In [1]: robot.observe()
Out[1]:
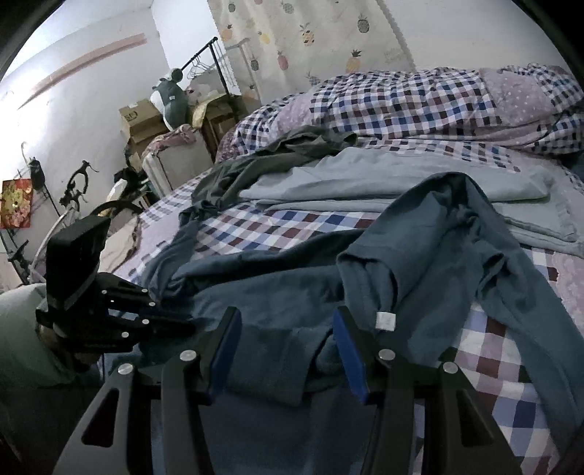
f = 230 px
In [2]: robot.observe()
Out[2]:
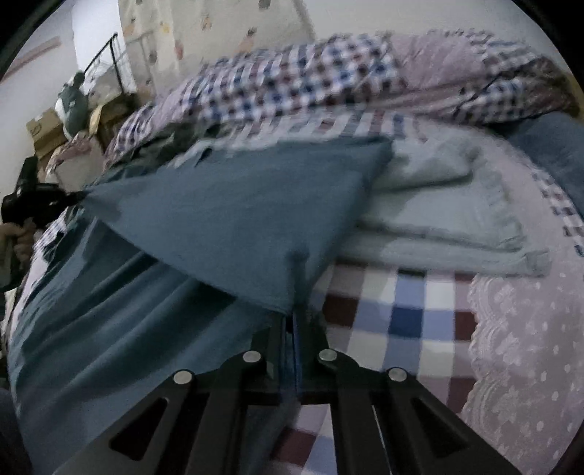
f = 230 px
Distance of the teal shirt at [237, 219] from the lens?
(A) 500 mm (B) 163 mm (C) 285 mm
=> B
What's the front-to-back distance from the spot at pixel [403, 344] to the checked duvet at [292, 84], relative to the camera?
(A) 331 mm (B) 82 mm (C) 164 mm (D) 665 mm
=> A
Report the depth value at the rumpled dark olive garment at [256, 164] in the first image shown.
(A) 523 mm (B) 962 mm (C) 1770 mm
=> A
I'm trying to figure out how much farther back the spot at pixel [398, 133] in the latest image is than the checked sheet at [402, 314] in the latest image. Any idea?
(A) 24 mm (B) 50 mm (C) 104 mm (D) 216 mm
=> D
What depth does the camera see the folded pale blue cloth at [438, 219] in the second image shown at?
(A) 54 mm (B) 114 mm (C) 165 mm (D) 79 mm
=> C
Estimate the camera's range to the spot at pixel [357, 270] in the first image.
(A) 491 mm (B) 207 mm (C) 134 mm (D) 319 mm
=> B
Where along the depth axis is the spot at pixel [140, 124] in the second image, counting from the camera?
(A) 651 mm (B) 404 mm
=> A
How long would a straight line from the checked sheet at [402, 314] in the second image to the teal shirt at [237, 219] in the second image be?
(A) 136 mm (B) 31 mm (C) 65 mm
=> A
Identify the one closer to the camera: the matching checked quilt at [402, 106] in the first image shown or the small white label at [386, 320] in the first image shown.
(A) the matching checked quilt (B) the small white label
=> B
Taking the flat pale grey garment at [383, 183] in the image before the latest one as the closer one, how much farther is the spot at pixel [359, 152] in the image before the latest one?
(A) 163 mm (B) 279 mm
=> A
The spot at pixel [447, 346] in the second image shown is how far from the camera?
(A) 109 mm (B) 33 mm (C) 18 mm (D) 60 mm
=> A
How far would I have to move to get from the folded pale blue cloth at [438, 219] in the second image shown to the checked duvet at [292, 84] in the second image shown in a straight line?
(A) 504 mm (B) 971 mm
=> A
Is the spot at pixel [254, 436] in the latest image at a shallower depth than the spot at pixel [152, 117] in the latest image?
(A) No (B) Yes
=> B
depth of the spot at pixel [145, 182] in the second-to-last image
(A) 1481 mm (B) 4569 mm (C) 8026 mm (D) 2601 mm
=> A
